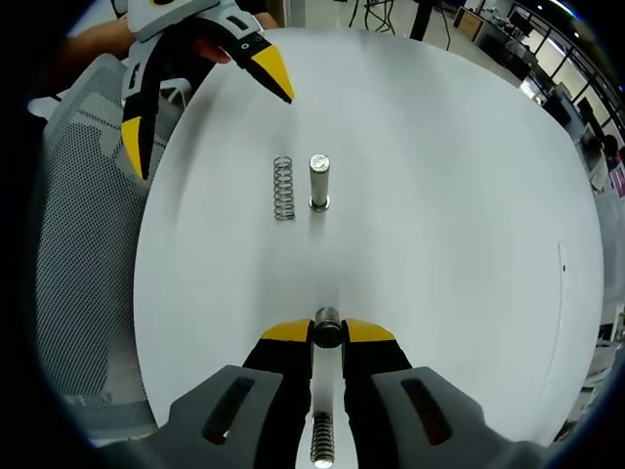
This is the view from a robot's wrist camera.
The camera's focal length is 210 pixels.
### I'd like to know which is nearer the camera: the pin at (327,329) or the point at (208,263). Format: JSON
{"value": "pin at (327,329)"}

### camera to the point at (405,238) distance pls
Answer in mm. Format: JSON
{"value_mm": 155}

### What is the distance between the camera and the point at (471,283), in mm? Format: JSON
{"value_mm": 144}

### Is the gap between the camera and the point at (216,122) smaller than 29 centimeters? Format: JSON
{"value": true}

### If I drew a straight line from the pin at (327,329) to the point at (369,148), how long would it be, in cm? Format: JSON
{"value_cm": 15.6}

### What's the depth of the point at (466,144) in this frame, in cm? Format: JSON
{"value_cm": 18.5}

